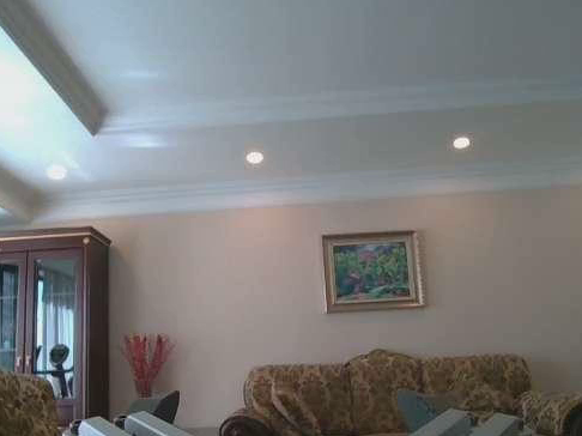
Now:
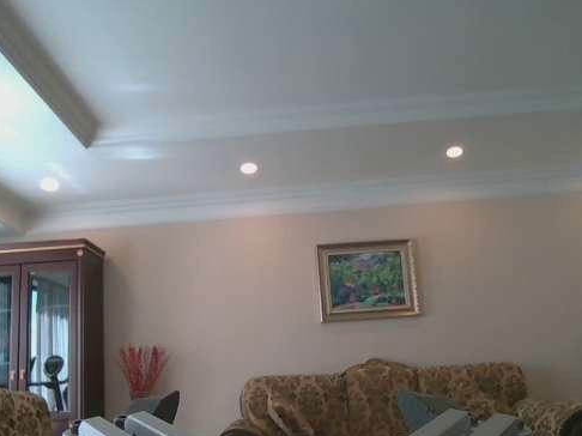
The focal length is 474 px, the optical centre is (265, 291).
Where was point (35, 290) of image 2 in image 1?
[41, 278]
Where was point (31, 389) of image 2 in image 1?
[37, 375]
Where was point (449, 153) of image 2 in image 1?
[456, 144]
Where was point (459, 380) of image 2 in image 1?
[463, 371]
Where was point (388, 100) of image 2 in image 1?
[395, 88]
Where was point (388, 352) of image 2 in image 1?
[392, 343]
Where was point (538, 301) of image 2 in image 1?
[543, 293]
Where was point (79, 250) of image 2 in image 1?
[85, 238]
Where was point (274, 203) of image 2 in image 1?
[280, 193]
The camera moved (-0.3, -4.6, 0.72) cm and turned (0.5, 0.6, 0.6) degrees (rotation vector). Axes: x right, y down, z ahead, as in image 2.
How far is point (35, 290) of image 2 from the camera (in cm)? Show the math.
Same point in image 1: (41, 278)
Lens distortion: small
Without the rotation = (41, 278) rotated by (-0.5, -0.6, -0.6) degrees = (35, 284)
Shift in y = 284 − 290 = -6 px, too small to triangulate
Estimated depth ≈ 338.6 cm
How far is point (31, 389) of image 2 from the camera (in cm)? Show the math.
Same point in image 1: (37, 375)
Lens distortion: small
Without the rotation = (37, 375) rotated by (-0.5, -0.6, -0.6) degrees = (31, 382)
Shift in y = 382 − 389 = -7 px, too small to triangulate
Estimated depth ≈ 323.1 cm
